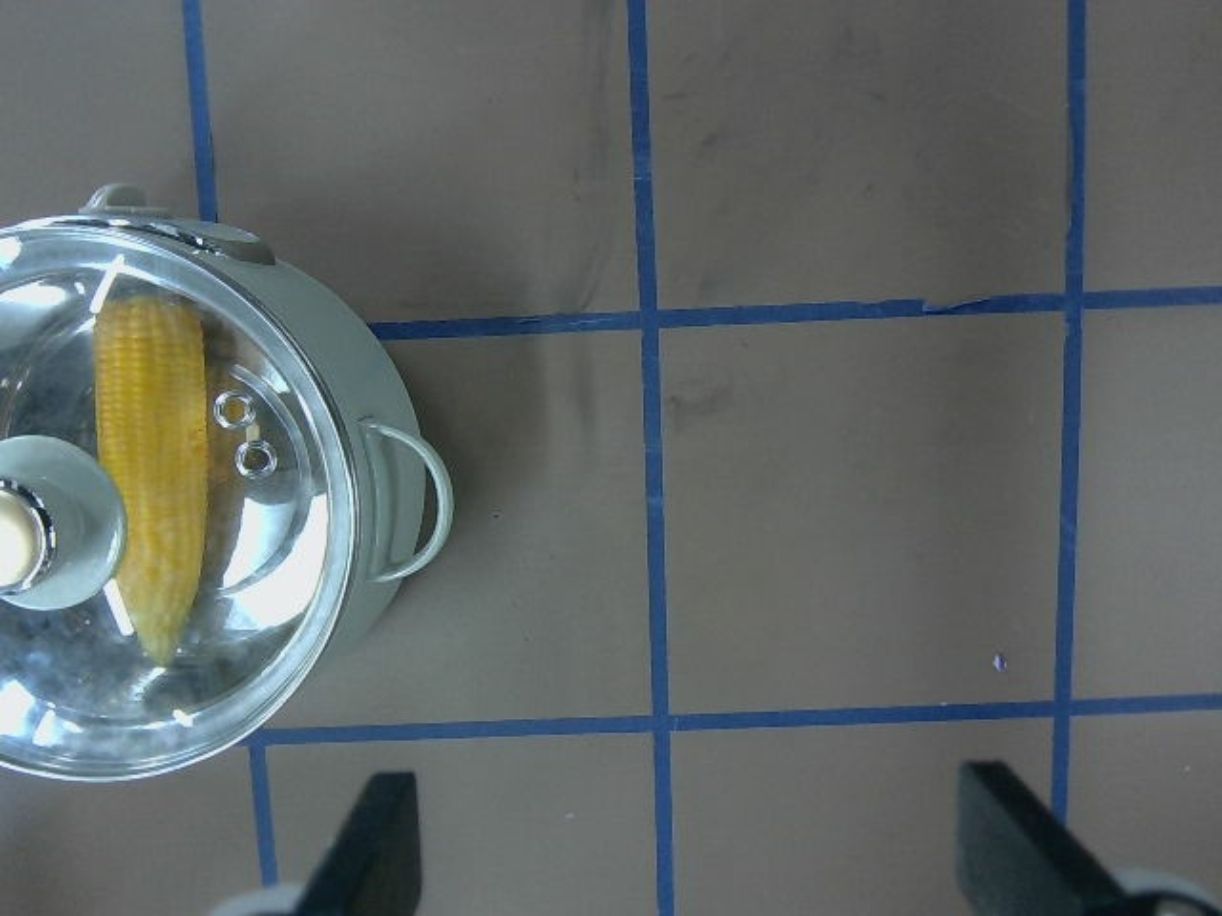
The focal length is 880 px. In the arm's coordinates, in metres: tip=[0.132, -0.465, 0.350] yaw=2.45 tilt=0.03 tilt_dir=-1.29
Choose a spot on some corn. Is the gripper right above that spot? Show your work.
Corn: pixel (149, 392)
Where the gripper would land: (652, 510)
Gap right in the image ≈ -0.235 m
Gap up in the image ≈ 0.073 m
Image right, in the arm's axes = (cos(yaw), sin(yaw)) = (cos(2.45), sin(2.45)) = (-0.770, 0.638)
Image up, in the arm's axes = (-sin(yaw), cos(yaw)) = (-0.638, -0.770)
Move = gap right × image right + gap up × image up = -0.235 × (-0.770, 0.638) + 0.073 × (-0.638, -0.770) = (0.134, -0.206) m
New position = tip + move = (0.132, -0.465) + (0.134, -0.206) = (0.266, -0.671) m
Distance to move = √(0.134² + (-0.206)²) = 0.246 m
Lined up (within 0.02 m)? 0.246 ≥ 0.02, so no
